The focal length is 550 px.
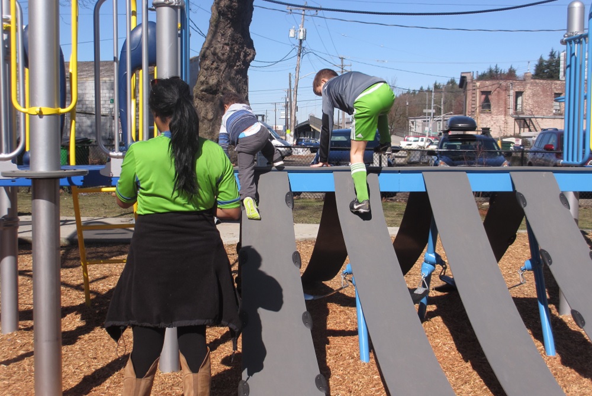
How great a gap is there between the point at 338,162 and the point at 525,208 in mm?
8697

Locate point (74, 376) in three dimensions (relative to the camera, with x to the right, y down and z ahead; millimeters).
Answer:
(-1394, 1122, 3473)

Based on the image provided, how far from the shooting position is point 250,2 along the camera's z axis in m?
12.8

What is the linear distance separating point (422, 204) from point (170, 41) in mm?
2540

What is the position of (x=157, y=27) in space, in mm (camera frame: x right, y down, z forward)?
(-812, -999, 3230)

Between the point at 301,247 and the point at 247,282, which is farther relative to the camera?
the point at 301,247

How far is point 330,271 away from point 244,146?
177 centimetres

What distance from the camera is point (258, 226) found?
11.6 ft

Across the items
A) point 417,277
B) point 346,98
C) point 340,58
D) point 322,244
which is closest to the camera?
point 346,98

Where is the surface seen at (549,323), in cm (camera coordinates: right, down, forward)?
(186, 92, 405)

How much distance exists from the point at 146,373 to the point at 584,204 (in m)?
13.5

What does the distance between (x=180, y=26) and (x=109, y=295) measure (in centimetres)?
279

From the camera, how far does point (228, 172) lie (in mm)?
2510

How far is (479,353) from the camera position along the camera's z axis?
4.11 metres

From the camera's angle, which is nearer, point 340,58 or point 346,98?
point 346,98

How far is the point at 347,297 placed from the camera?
536cm

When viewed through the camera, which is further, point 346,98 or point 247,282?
point 346,98

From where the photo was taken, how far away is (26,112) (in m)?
2.73

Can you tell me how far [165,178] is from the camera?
7.82ft

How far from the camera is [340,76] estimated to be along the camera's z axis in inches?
163

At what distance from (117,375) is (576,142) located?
13.6ft

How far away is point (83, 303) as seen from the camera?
4863mm

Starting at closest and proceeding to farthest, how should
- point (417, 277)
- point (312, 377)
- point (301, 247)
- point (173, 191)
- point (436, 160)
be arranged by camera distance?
point (173, 191) < point (312, 377) < point (417, 277) < point (301, 247) < point (436, 160)
